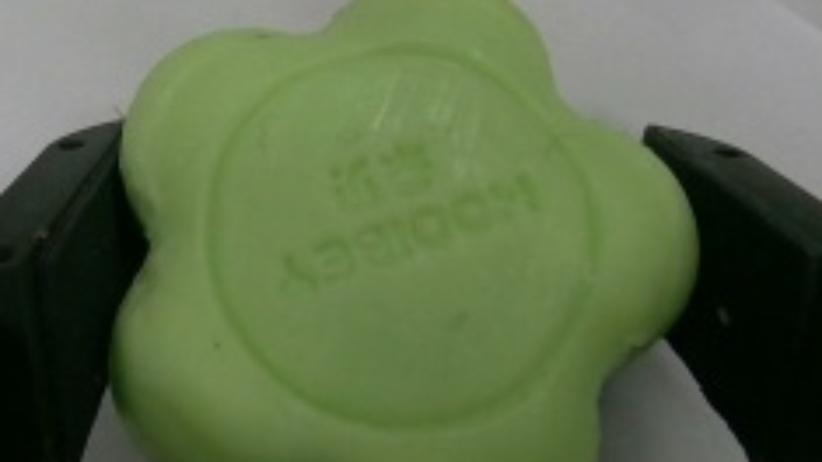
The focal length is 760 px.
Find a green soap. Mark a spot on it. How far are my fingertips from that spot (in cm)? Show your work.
Where the fingertips would meet: at (380, 191), depth ≈ 11.2 cm
Green soap: at (421, 260), depth ≈ 6.5 cm
Ahead = object depth − fingertip depth = 6.5 − 11.2 = -4.7 cm
Right of the fingertips ≈ 0.0 cm
Down from the fingertips ≈ 0.3 cm
Distance = √(ahead² + right² + down²) = √((-4.7)² + 0.0² + 0.3²) = 4.7 cm
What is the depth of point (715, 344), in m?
0.08
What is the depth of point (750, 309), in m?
0.07
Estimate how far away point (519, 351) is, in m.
0.06
